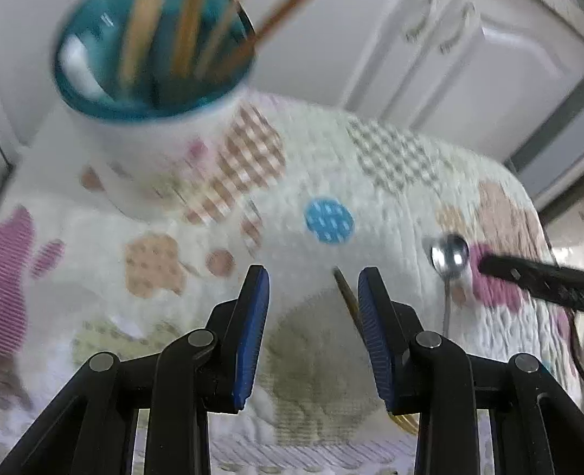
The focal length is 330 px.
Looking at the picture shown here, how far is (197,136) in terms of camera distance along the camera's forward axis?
0.16m

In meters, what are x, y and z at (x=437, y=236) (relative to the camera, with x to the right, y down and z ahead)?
(0.138, 0.002, 0.299)

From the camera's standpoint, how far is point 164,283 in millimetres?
215

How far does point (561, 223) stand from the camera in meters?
1.23

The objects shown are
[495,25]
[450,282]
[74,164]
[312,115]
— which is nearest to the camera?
[74,164]

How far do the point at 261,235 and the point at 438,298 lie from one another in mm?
160

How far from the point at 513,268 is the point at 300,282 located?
160mm

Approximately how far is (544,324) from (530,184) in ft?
2.08

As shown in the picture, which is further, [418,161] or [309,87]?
[309,87]

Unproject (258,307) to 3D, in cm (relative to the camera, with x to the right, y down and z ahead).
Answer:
(-1.0, 2.2, 10.2)

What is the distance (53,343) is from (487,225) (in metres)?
0.41

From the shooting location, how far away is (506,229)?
0.33m

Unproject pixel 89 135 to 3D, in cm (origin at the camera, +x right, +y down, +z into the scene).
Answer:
(-10.4, -4.8, 14.2)

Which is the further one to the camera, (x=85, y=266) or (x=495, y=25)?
(x=495, y=25)

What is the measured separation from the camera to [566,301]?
0.15 m

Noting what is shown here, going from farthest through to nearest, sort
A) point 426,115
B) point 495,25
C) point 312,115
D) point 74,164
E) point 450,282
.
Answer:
point 426,115
point 495,25
point 312,115
point 450,282
point 74,164

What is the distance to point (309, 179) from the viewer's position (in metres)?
0.29

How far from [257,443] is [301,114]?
29.3 centimetres

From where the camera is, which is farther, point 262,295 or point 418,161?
point 418,161

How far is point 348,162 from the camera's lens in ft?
1.02

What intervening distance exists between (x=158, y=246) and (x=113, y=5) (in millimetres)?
170

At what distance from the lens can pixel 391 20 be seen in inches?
16.73

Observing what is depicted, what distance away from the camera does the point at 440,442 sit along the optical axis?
5.0cm
